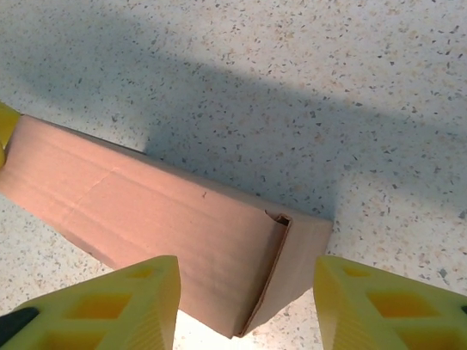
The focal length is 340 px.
- sideways move to the box at (136, 204): 42 mm to the left.
- TCP to the box at (136, 204) along tool axis: 38 mm.
